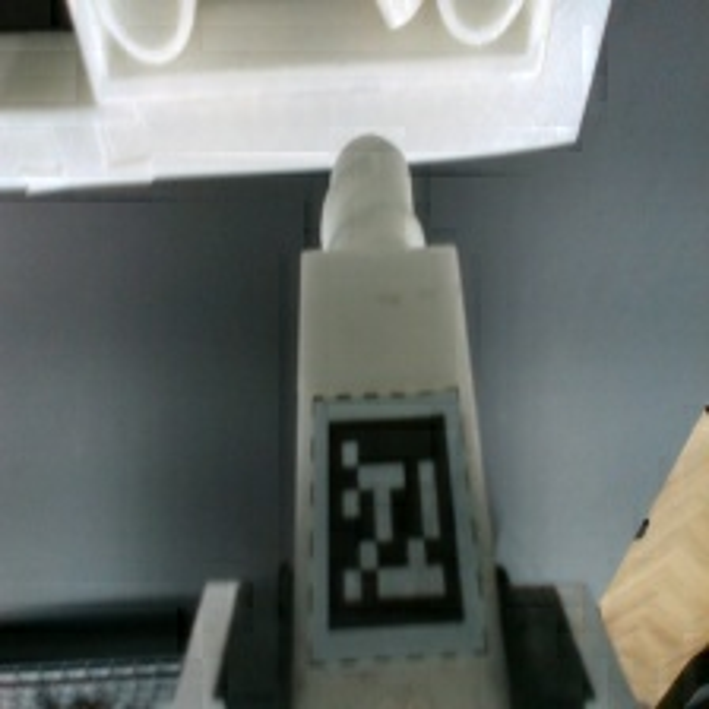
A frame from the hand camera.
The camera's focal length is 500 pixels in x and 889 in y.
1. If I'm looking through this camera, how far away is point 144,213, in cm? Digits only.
25
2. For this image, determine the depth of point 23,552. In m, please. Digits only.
0.40
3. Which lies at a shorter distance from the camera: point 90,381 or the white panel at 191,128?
white panel at 191,128
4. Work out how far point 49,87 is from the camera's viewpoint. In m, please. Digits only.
0.19
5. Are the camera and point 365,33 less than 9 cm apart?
No.
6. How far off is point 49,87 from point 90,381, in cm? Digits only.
14
